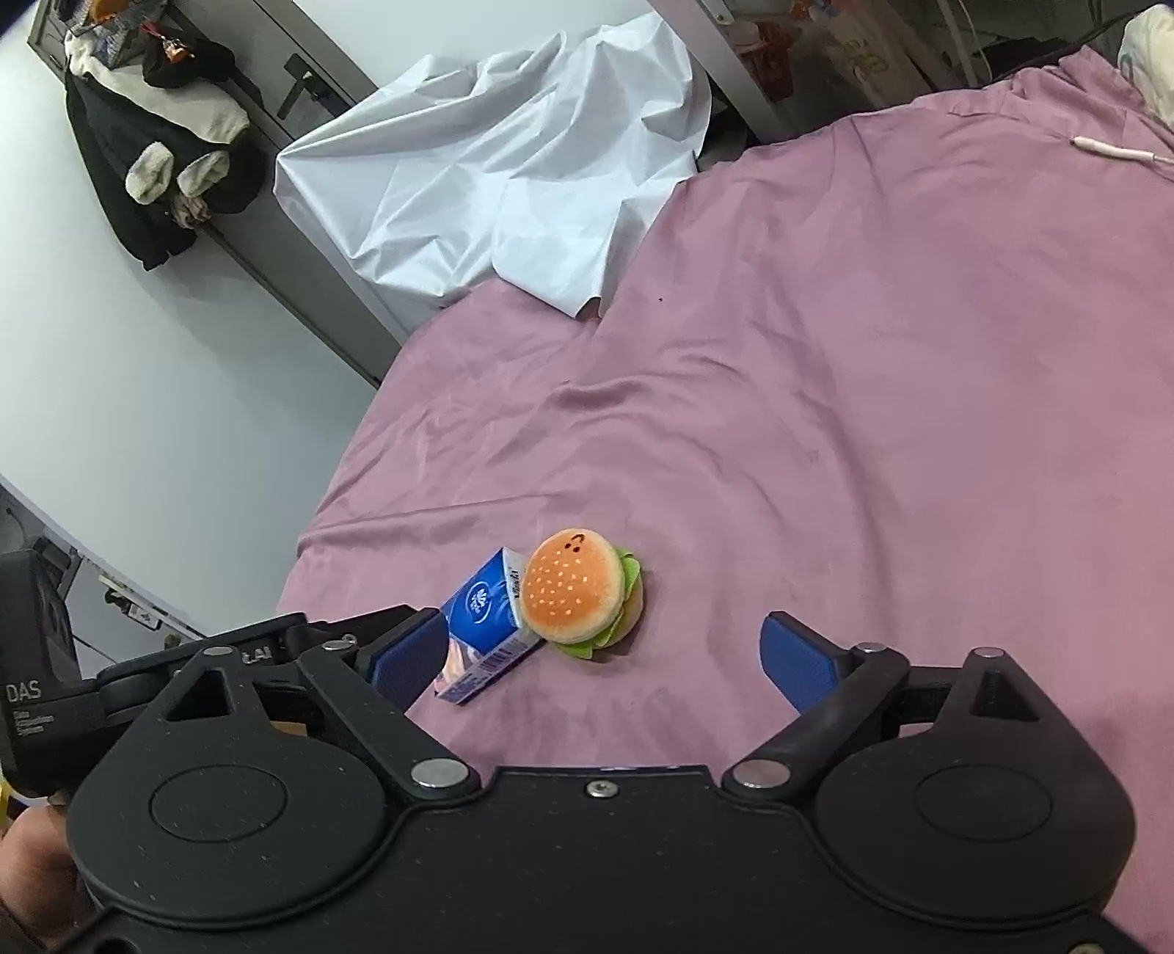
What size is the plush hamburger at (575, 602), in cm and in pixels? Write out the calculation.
Real size ≈ 4.8 cm
Edge pixels: (552, 642), (610, 543)
Size in pixels = √((610 − 552)² + (642 − 543)²) = 115 px
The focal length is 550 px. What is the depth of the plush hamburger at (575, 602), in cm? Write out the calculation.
Distance from the camera = focal length × real size ÷ size in pixels = 550 × 4.8 ÷ 115 = 23.0 cm
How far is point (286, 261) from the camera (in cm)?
131.5
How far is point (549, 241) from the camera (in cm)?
53.5
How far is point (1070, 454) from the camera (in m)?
0.147
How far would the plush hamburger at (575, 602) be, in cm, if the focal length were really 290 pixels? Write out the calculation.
Distance from the camera = focal length × real size ÷ size in pixels = 290 × 4.8 ÷ 115 = 12.1 cm
